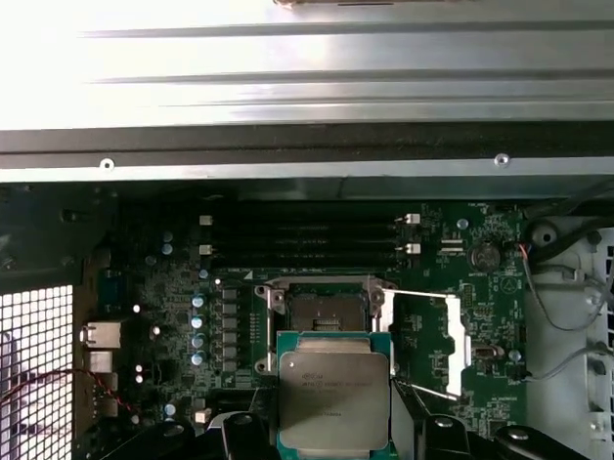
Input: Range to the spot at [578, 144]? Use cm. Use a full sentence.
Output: The z-distance from the camera to the spot at [578, 144] is 13.1 centimetres.
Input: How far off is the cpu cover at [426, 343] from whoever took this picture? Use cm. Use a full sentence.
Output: The depth of the cpu cover at [426, 343] is 27.6 centimetres.
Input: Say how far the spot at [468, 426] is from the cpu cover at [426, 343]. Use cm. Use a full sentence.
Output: Between the spot at [468, 426] and the cpu cover at [426, 343], the distance is 6.6 centimetres.
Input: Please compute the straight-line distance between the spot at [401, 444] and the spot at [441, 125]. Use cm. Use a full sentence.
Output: The spot at [441, 125] lies at a distance from the spot at [401, 444] of about 10.7 centimetres.
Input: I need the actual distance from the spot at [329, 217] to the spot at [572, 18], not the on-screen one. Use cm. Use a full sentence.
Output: The direct distance between the spot at [329, 217] and the spot at [572, 18] works out to 25.3 centimetres.
